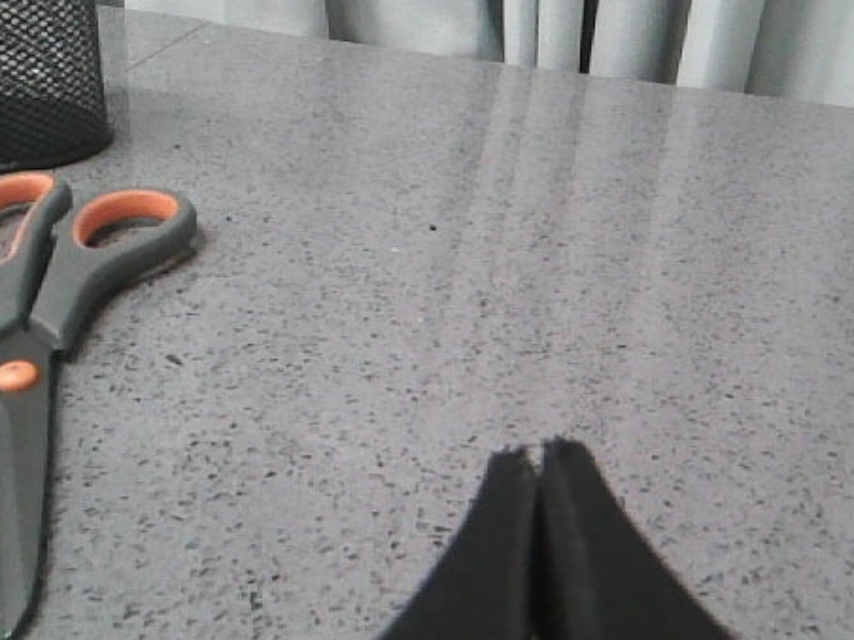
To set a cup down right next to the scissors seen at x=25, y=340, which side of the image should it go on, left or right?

left

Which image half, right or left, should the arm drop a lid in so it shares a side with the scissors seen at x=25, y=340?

left

